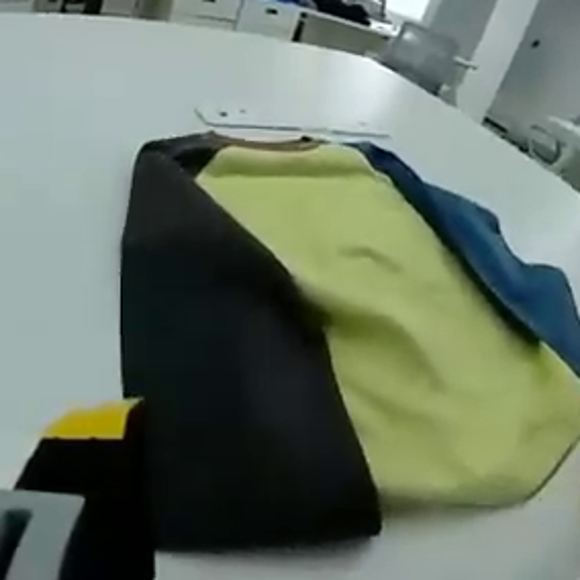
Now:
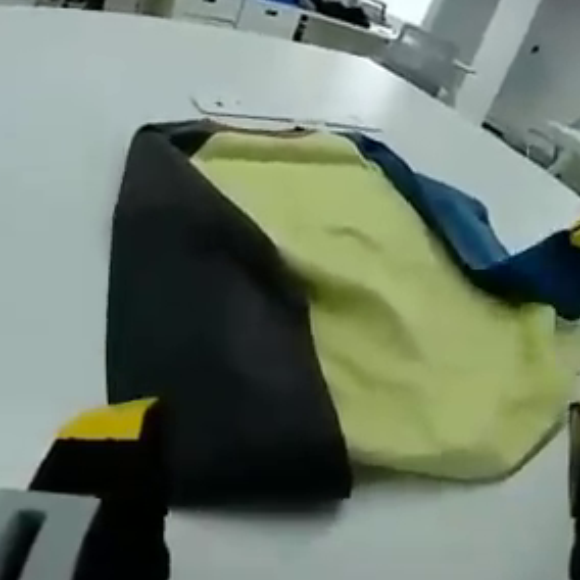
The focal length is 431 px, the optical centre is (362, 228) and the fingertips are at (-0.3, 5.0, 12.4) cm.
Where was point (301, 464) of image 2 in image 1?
[331, 506]
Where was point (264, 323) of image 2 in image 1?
[280, 353]
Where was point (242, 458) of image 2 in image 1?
[272, 501]
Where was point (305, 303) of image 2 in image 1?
[321, 331]
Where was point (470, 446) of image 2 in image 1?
[493, 475]
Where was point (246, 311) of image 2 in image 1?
[261, 341]
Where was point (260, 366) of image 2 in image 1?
[279, 398]
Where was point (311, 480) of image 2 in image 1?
[341, 519]
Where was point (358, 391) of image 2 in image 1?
[380, 425]
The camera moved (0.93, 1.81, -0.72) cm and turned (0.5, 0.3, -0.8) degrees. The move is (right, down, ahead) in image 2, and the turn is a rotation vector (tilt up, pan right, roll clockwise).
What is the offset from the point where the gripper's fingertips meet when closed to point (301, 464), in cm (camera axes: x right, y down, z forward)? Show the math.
Match in image 1: (331, 506)
Lens distortion: too large to triangulate
Depth by eye ~ 14.8 cm
Right of the camera ~ -2.4 cm
Down from the camera ~ 9.2 cm
Offset = (right, down, depth) - fingertips = (-2.4, 9.2, 14.8) - (-0.3, 5.0, 12.4) = (-2.1, 4.2, 2.4) cm
Would the fingertips close on that exact spot? no
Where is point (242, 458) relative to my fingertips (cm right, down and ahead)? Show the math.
Match in image 1: (272, 501)
Lens distortion: too large to triangulate
Depth by eye ~ 14.5 cm
Right of the camera ~ -4.7 cm
Down from the camera ~ 8.9 cm
Offset = (right, down, depth) - fingertips = (-4.7, 8.9, 14.5) - (-0.3, 5.0, 12.4) = (-4.4, 3.9, 2.1) cm
Would the fingertips close on that exact spot? no
